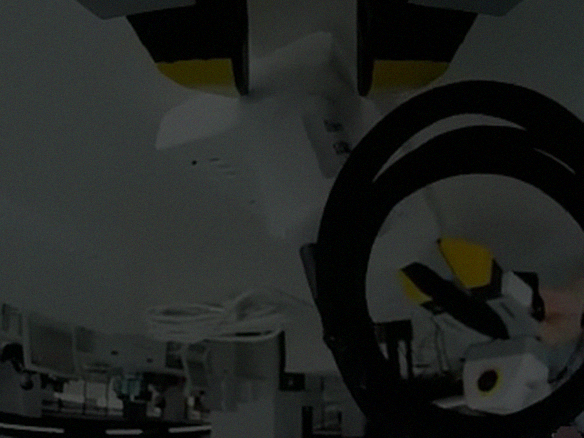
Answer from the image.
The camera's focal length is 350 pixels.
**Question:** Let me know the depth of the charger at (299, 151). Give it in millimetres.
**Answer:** 113 mm from the camera.

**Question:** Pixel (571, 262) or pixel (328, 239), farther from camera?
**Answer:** Pixel (571, 262) sits farther back.

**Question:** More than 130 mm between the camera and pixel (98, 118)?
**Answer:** Yep

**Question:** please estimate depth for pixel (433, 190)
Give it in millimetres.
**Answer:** 230 mm or so.

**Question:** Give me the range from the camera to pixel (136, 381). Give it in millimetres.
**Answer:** It's 3600 mm away.

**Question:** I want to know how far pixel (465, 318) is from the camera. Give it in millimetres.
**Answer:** Estimated at 282 mm.

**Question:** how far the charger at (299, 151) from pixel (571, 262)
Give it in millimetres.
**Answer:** Estimated: 442 mm.

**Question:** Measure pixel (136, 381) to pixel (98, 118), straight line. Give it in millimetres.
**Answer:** The distance is about 4313 mm.

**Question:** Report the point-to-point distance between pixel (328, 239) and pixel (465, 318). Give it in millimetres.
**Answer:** About 249 mm, straight-line.

